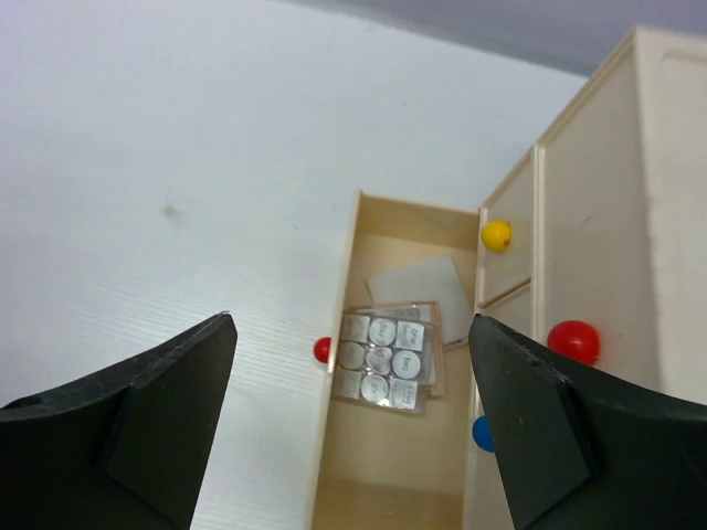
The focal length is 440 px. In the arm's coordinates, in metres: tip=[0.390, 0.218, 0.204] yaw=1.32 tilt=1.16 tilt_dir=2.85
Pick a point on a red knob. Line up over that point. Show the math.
Red knob: at (572, 339)
Going straight down, the gripper lands at: (332, 359)
Error right in the image ≈ 0.082 m
Error up in the image ≈ -0.004 m
Image right, in the arm's axes = (cos(yaw), sin(yaw)) = (cos(1.32), sin(1.32)) = (0.248, 0.969)
Image up, in the arm's axes = (-sin(yaw), cos(yaw)) = (-0.969, 0.248)
Move = error right × image right + error up × image up = 0.082 × (0.248, 0.969) + (-0.004) × (-0.969, 0.248) = (0.024, 0.078) m
New position = tip + move = (0.390, 0.218) + (0.024, 0.078) = (0.414, 0.296) m
Length of the move = √(0.024² + 0.078²) = 0.082 m
Lined up already (within 0.02 m)? 0.082 ≥ 0.02, so no
